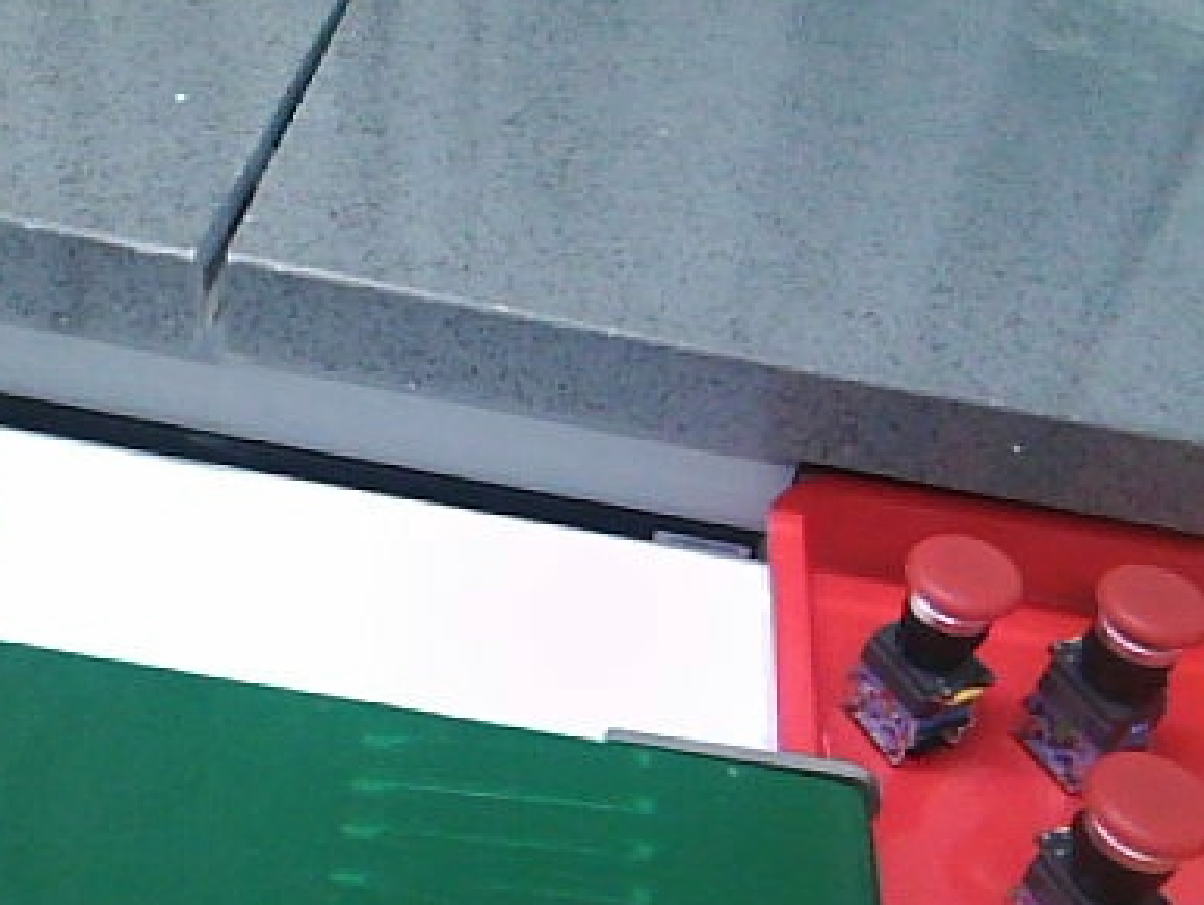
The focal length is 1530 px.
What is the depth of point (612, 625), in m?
0.56
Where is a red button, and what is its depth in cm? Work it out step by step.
Location: (1152, 812)
Edges: (1122, 753), (1176, 862)
Span in the image = √((1176 − 1122)² + (862 − 753)²) = 122 px
Physical span ≈ 3.4 cm
Depth = focal length × physical span ÷ span in the image = 1530 × 3.4 ÷ 122 = 42.6 cm
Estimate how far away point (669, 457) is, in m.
0.58
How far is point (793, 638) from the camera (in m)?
0.53
